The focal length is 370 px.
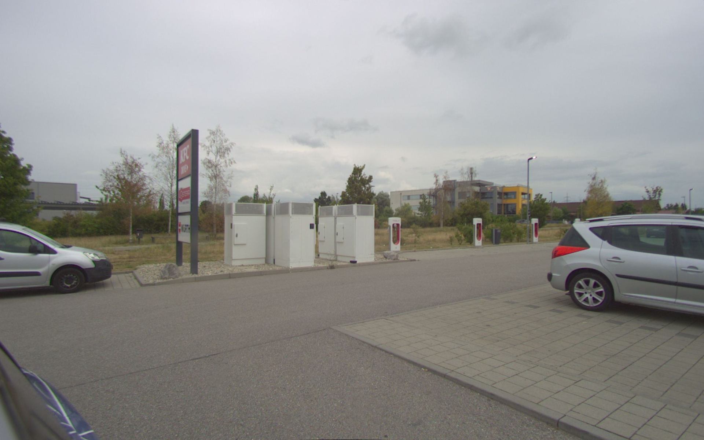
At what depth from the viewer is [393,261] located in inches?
602

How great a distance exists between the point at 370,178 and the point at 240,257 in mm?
17028

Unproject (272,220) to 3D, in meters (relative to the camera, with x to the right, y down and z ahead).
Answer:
(-2.78, 0.05, 13.75)

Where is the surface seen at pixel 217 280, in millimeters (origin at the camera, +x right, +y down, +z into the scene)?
(-3859, 1781, 10913)

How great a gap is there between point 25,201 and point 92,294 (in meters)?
10.4

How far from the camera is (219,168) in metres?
30.9

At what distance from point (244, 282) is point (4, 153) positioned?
12244 mm

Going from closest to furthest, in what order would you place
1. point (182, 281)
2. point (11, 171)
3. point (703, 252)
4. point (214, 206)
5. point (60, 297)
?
point (703, 252), point (60, 297), point (182, 281), point (11, 171), point (214, 206)

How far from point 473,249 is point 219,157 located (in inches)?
836

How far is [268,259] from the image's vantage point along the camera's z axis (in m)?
14.0

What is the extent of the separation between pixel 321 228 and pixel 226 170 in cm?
1810

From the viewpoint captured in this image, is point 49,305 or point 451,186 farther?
point 451,186

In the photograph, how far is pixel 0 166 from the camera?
46.9 ft

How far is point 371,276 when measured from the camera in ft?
36.2

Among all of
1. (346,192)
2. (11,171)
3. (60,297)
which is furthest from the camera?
(346,192)

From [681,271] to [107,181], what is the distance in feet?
95.8

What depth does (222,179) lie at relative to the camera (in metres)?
31.0

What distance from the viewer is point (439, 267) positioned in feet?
44.2

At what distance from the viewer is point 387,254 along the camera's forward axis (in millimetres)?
18665

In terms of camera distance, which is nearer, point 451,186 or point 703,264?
point 703,264

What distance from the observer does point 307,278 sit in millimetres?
10922

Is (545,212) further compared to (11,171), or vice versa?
(545,212)

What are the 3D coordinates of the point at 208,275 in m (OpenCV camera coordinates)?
(-4.22, 1.69, 11.22)
